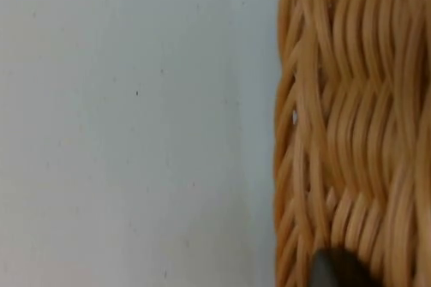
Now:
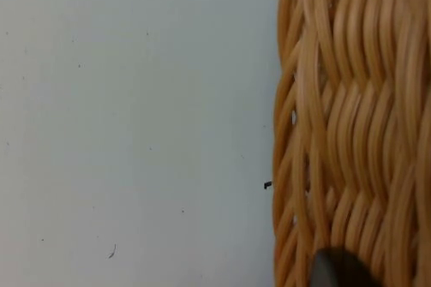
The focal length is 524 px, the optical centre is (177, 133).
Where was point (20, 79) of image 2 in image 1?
out of view
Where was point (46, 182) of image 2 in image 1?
out of view
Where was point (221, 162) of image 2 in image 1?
out of view
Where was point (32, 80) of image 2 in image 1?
out of view
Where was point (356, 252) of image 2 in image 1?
on the gripper
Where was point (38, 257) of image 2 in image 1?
out of view
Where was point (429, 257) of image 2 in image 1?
on the gripper
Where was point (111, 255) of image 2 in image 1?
out of view
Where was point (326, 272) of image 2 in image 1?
on the gripper
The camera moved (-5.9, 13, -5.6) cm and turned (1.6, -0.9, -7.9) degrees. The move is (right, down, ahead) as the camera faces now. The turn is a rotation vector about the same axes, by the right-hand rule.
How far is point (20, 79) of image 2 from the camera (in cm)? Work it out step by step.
In image 1: out of view, so can't triangulate
Estimated depth ≈ 21.0 cm
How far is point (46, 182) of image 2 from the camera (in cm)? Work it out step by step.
In image 1: out of view, so can't triangulate
Estimated depth ≈ 21.9 cm
